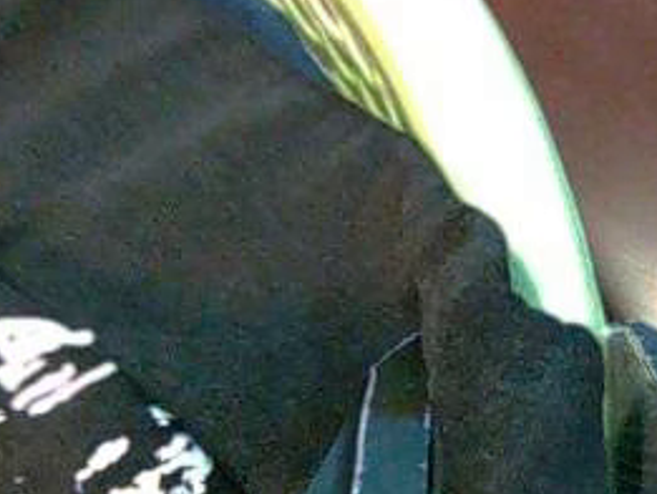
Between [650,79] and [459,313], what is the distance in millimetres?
164

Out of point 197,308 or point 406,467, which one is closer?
point 406,467

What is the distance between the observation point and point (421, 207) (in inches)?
4.65

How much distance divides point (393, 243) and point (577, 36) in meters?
0.15

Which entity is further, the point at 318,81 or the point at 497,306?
the point at 318,81

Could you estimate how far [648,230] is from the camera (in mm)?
231

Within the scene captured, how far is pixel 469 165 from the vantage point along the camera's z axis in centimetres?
11.8

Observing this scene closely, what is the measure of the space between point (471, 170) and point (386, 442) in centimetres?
4.2

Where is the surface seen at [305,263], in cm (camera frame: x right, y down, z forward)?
(-0.3, 0.2, 12.8)

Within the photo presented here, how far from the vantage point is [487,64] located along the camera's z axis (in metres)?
0.12

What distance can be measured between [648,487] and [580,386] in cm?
1.1

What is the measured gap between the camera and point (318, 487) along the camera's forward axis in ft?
0.27

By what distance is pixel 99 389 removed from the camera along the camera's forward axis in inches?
5.13

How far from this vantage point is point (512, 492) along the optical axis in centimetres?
8.5

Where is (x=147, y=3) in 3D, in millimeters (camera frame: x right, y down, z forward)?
(-26, -35, 153)

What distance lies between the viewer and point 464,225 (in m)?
0.11

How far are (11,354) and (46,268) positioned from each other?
1.3cm

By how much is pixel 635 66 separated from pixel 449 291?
0.16m

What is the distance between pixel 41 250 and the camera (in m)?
0.14

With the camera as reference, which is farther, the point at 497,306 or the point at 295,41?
the point at 295,41

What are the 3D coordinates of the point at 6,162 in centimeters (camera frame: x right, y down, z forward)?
(-4.4, -1.2, 14.8)
